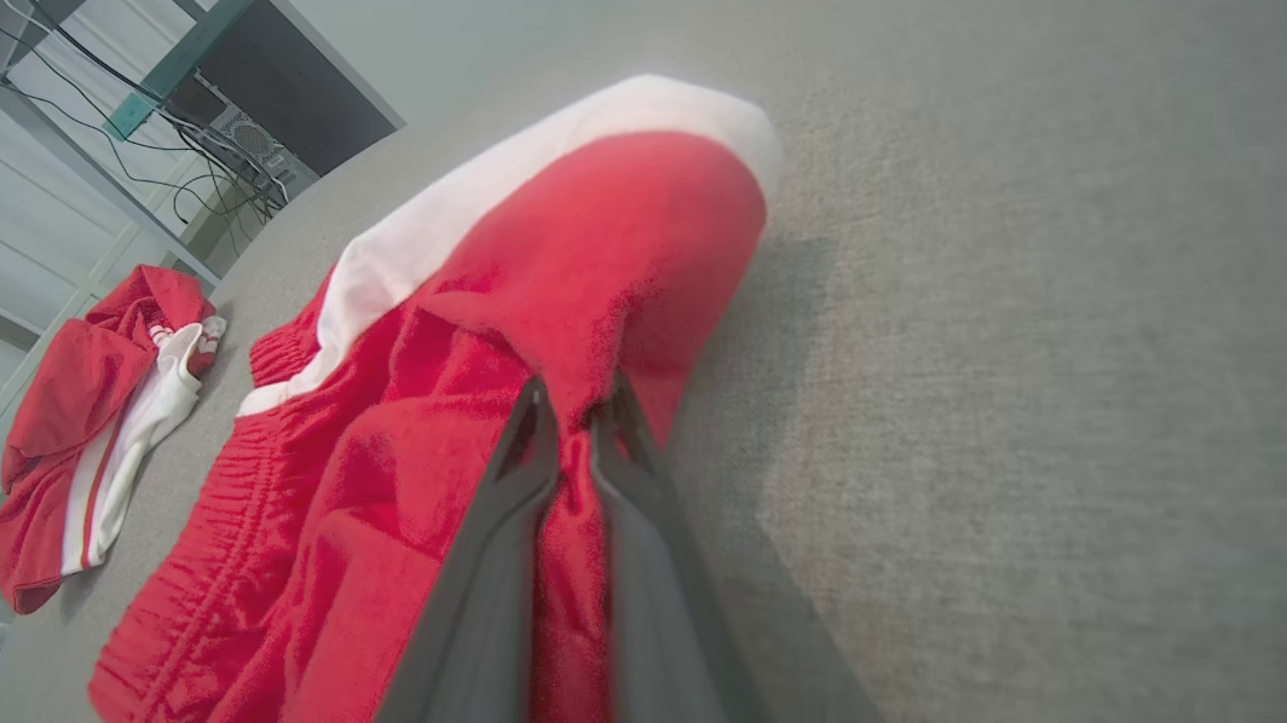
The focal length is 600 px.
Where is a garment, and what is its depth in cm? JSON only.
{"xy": [128, 356], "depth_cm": 34.2}
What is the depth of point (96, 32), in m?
1.847
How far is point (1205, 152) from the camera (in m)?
0.095
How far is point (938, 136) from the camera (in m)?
0.129
